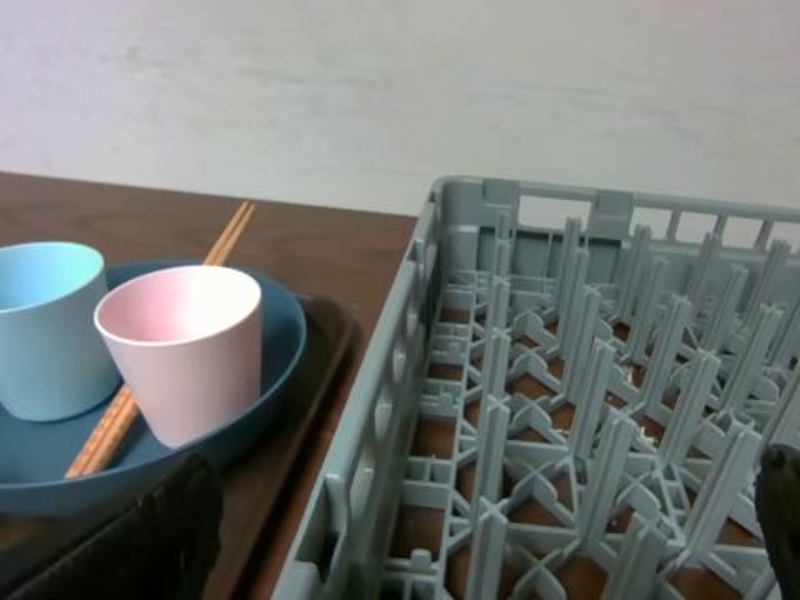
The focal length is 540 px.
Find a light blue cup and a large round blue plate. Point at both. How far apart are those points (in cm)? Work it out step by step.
Light blue cup: pixel (27, 289), depth ≈ 30.5 cm
Large round blue plate: pixel (9, 452), depth ≈ 28.8 cm
Gap in the image plane ≈ 8.8 cm
Depth gap = 30.5 − 28.8 = 1.7 cm
Straight-line distance = √(gap in the image plane² + depth gap²) = √(8.8² + 1.7²) = 9.0 cm
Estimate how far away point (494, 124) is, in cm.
54.9
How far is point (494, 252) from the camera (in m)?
0.441
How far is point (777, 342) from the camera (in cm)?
40.0
